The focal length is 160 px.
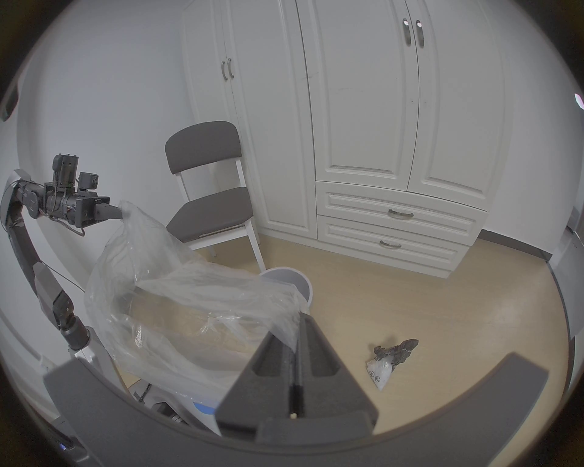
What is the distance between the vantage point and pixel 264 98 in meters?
0.563

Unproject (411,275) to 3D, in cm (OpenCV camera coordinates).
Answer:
(65.9, 22.9, 72.2)

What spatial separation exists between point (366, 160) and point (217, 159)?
69.3cm

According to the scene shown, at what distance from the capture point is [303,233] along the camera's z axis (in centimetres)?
95.9

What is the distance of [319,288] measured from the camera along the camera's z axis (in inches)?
30.11

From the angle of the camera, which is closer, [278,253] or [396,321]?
[396,321]

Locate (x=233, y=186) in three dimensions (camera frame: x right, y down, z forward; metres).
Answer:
(-0.396, -0.323, 1.003)

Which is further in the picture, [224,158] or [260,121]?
[224,158]

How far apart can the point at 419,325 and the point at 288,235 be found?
2.896ft

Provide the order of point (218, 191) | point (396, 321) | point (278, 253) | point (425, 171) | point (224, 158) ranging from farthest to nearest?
point (218, 191)
point (278, 253)
point (224, 158)
point (396, 321)
point (425, 171)

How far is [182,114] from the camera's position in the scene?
31.64 inches

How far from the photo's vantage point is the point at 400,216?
1.980 feet

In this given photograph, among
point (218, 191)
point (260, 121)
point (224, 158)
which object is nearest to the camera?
point (260, 121)

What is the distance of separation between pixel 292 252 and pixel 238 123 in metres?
0.805

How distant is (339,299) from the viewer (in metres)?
0.700

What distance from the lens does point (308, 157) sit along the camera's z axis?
656mm

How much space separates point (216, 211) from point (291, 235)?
1.751 feet

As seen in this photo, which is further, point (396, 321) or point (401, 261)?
point (401, 261)

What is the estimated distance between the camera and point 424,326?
50.3 centimetres

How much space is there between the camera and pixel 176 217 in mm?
621

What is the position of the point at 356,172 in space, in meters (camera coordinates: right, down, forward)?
(0.267, -0.255, 0.599)

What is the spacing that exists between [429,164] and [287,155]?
595mm

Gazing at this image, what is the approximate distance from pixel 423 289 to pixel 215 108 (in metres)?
1.485
